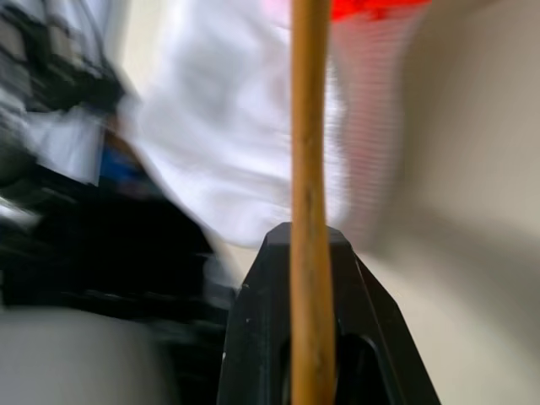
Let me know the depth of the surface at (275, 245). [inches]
About 2.8 inches.
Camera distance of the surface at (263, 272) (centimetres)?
About 6.6 centimetres.
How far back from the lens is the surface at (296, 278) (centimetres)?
About 6.3 centimetres.
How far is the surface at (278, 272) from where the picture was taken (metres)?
About 0.065 metres.
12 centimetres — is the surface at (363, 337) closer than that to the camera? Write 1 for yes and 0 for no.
1
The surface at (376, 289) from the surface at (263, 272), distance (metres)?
About 0.023 metres.
